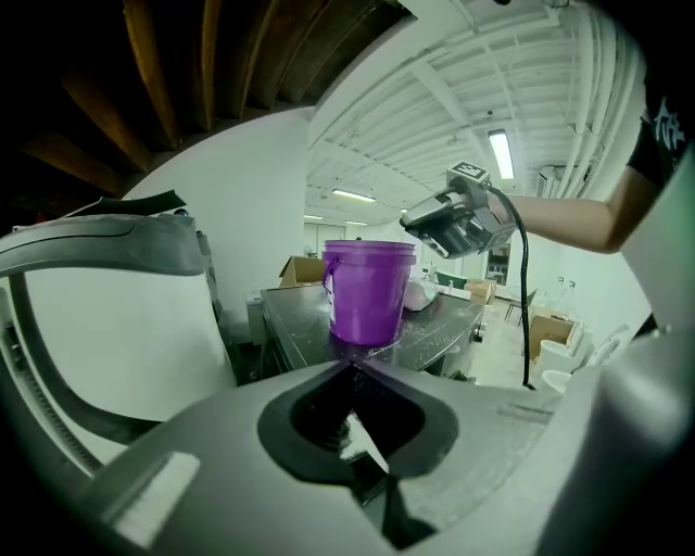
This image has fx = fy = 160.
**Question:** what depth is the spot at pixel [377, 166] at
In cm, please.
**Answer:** Roughly 263.6 centimeters from the viewpoint.

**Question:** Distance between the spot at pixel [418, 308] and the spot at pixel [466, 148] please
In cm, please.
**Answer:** roughly 274.0 centimeters

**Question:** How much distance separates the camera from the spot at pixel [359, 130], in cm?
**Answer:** It's 173.1 centimeters away.

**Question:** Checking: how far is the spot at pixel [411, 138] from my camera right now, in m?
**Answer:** 1.759 meters, roughly.

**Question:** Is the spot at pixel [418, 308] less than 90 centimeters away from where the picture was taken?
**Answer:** yes

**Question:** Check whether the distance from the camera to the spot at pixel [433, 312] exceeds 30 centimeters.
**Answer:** yes

